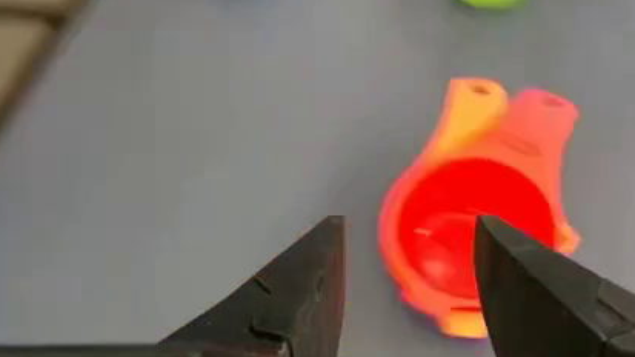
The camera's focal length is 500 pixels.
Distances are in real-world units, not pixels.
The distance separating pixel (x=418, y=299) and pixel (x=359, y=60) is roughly 196 millimeters.
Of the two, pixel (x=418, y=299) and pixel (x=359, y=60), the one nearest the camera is pixel (x=418, y=299).
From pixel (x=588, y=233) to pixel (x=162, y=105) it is 277 millimeters.
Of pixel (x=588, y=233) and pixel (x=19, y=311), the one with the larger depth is pixel (x=19, y=311).
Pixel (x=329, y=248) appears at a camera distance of 89 millimeters.
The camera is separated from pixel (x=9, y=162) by 350 millimeters.
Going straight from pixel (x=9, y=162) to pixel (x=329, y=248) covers 329 millimeters.
